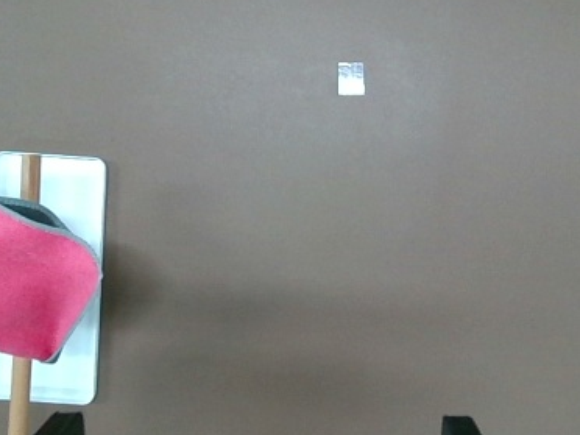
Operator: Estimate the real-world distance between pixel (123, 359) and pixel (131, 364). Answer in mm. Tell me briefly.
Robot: Around 9 mm.
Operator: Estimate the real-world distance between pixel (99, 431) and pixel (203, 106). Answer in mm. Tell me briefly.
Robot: Around 332 mm.
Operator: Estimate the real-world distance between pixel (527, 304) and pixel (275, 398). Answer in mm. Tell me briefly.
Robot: Around 263 mm.
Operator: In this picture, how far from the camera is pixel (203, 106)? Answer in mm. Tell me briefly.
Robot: 574 mm from the camera.
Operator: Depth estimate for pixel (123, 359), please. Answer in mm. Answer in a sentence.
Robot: Pixel (123, 359) sits about 594 mm away.
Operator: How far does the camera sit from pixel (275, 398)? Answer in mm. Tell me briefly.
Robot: Close to 595 mm.
